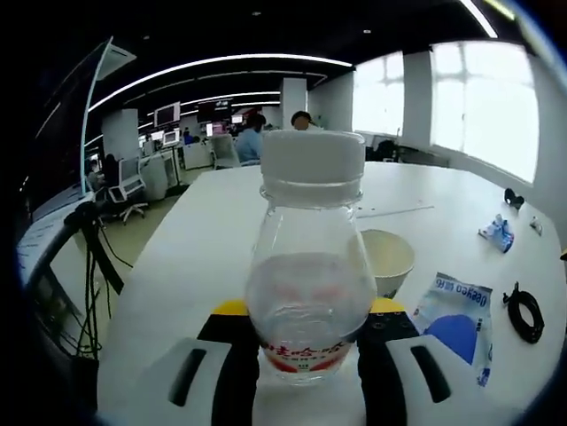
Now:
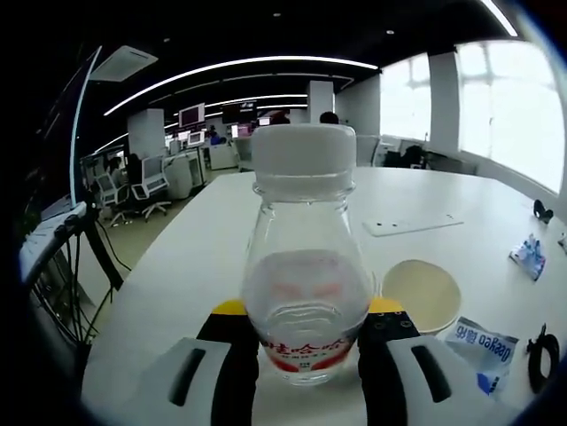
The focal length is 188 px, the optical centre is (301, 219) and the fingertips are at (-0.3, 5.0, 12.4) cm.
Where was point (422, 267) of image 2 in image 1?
[396, 240]
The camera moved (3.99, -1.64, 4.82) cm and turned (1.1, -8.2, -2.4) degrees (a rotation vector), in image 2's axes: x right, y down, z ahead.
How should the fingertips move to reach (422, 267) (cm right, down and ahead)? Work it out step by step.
Same point in image 1: (396, 240)
Lens distortion: too large to triangulate
Depth by eye ≈ 13.3 cm
Right of the camera ≈ 10.3 cm
Down from the camera ≈ 4.1 cm
Offset = (right, down, depth) - fingertips = (10.3, 4.1, 13.3) - (-0.3, 5.0, 12.4) = (10.6, -0.9, 0.9) cm
Is that point where the fingertips would close? no
